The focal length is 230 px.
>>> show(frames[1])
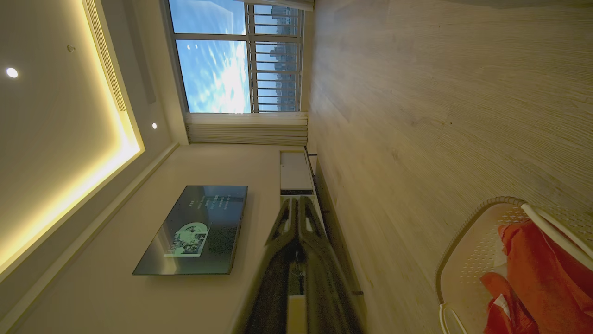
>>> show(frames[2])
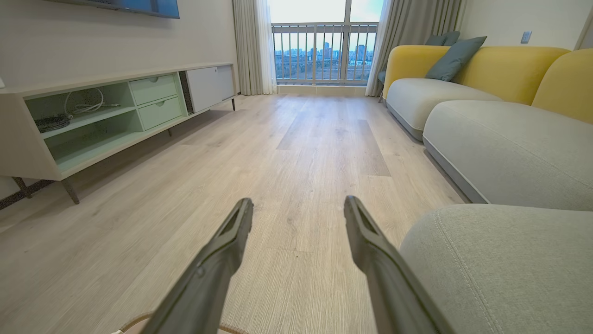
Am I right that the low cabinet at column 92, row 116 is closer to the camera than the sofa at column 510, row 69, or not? yes
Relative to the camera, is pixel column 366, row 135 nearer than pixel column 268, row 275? no
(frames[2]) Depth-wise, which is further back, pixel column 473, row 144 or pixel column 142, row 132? pixel column 142, row 132
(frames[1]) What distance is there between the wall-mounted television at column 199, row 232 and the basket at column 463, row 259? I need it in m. 2.1
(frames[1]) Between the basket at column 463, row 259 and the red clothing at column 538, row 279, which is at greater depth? basket
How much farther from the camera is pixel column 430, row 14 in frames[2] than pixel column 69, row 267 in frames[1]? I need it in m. 1.2
